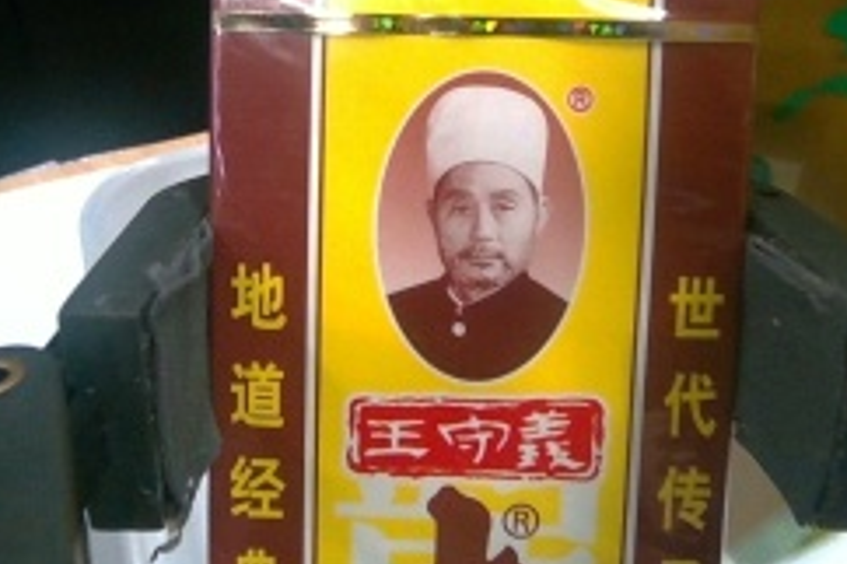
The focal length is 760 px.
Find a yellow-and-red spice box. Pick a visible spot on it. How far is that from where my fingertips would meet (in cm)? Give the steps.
Where the fingertips would meet: pixel (453, 239), depth ≈ 11.2 cm
Yellow-and-red spice box: pixel (481, 127), depth ≈ 8.3 cm
Ahead = object depth - fingertip depth = 8.3 - 11.2 = -2.9 cm
Right of the fingertips ≈ 0.1 cm
Down from the fingertips ≈ -1.4 cm
Distance = √(ahead² + right² + down²) = √((-2.9)² + 0.1² + (-1.4)²) = 3.2 cm
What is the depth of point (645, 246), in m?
0.084
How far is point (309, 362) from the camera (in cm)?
8.5
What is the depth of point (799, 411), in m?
0.075
